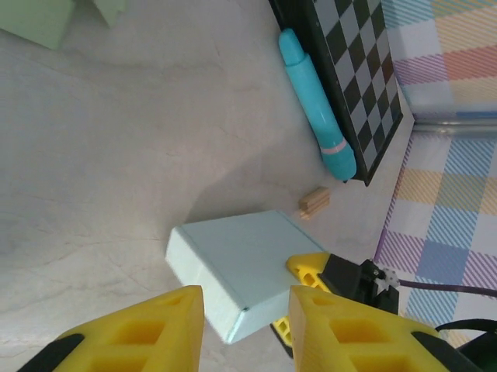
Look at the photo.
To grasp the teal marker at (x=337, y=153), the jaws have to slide right.
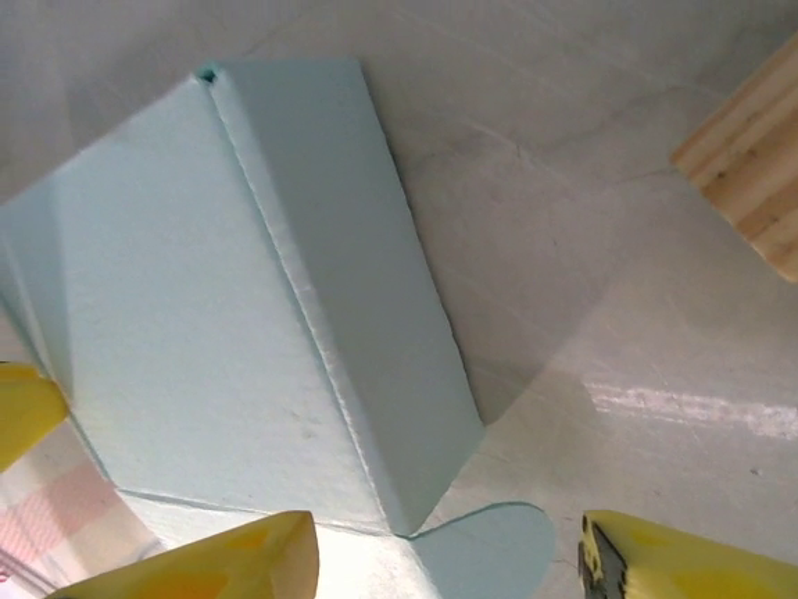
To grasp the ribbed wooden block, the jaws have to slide right.
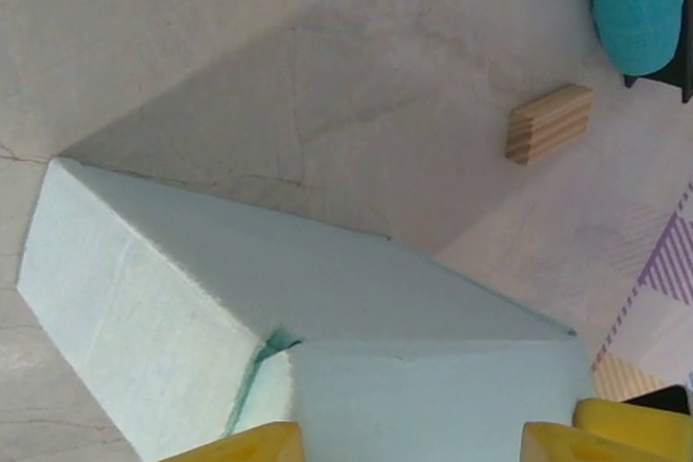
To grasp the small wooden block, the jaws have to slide right.
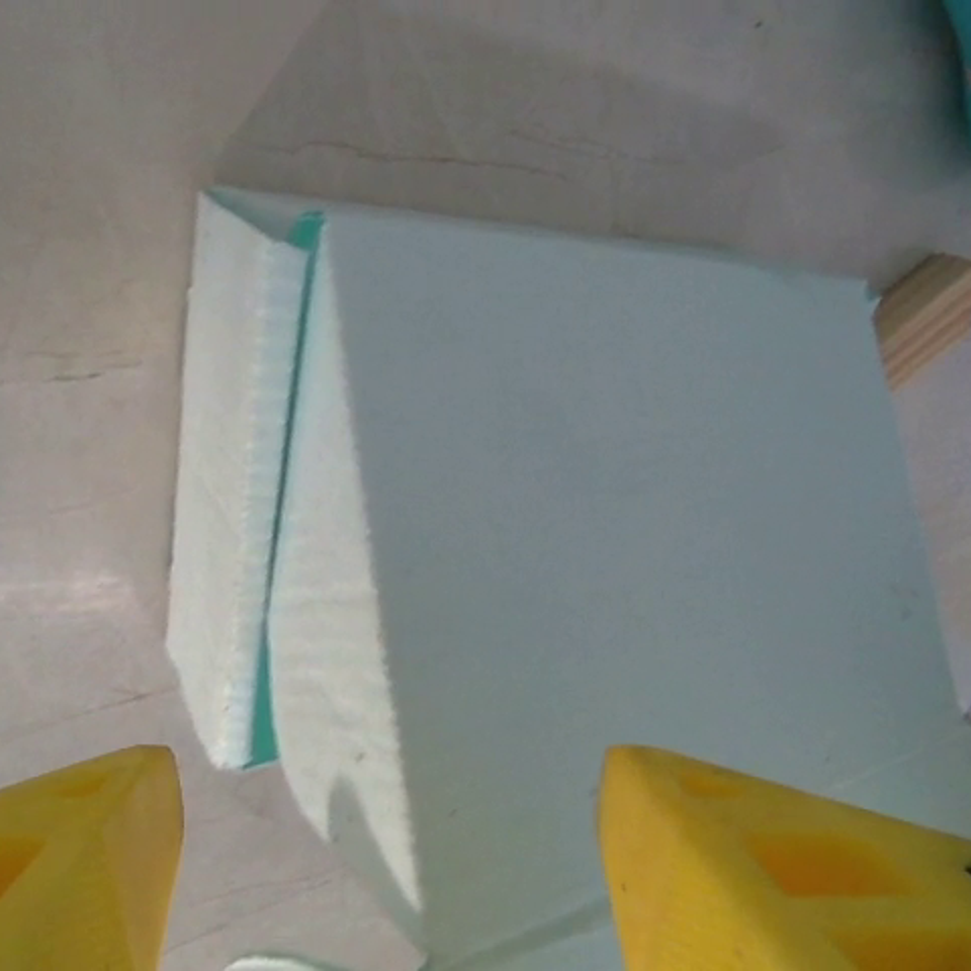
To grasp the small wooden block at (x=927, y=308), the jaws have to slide right.
